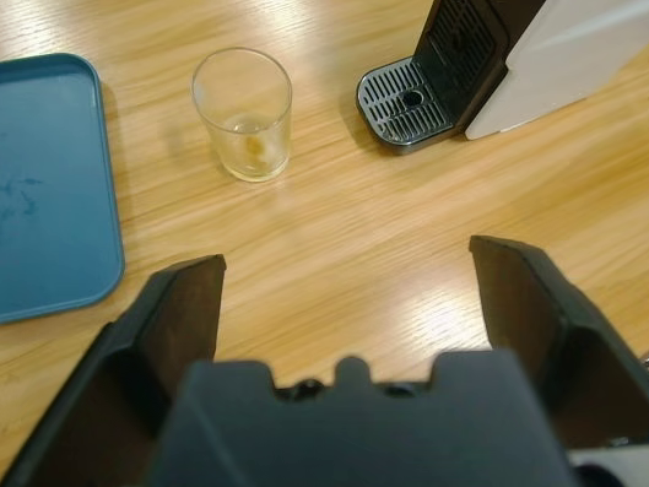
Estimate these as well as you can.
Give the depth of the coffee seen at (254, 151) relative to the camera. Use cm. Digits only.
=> 29.8
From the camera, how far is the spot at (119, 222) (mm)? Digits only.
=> 326
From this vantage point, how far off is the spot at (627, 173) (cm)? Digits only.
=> 38.7
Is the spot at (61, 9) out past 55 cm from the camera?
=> No
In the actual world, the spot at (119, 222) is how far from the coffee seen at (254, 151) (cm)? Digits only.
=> 13.6
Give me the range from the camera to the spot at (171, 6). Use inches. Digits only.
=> 15.7
